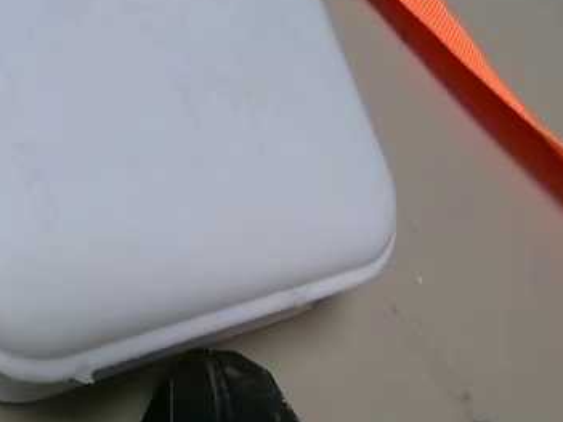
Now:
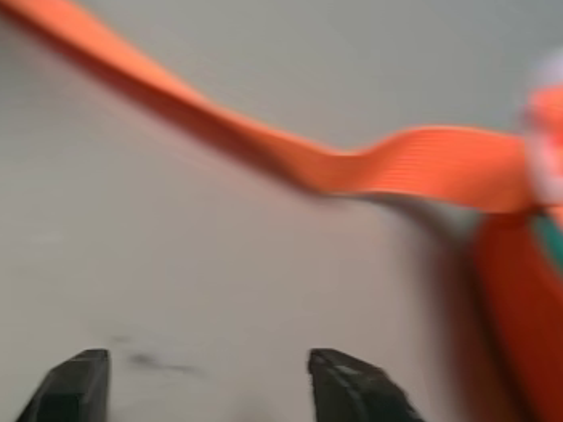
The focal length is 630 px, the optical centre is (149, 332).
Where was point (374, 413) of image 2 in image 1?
on the gripper
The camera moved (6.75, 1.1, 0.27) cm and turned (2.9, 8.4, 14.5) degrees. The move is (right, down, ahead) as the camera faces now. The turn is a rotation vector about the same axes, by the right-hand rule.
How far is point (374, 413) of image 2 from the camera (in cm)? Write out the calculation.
Same point in image 1: it moves with the camera, so can't triangulate
Estimated depth: about 9.6 cm
